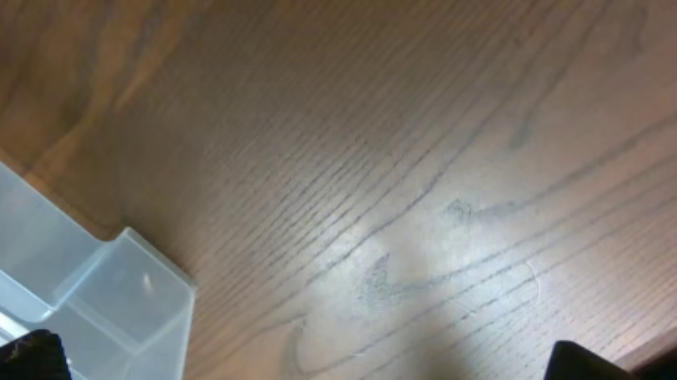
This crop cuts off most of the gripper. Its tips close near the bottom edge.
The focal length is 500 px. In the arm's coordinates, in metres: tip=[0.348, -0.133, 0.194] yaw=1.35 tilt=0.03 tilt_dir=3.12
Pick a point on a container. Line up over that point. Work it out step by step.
Container: at (3, 220)
Going straight down, the gripper lands at: (303, 115)
Gap right in the image ≈ -0.191 m
Gap up in the image ≈ -0.070 m
Image right, in the arm's axes = (cos(yaw), sin(yaw)) = (cos(1.35), sin(1.35)) = (0.219, 0.976)
Image up, in the arm's axes = (-sin(yaw), cos(yaw)) = (-0.976, 0.219)
Move = gap right × image right + gap up × image up = -0.191 × (0.219, 0.976) + (-0.070) × (-0.976, 0.219) = (0.026, -0.202) m
Goal = tip + move = (0.348, -0.133) + (0.026, -0.202) = (0.374, -0.335) m
Distance to move = √(0.026² + (-0.202)²) = 0.204 m
Lined up before the move (within 0.02 m)? 0.204 ≥ 0.02, so no
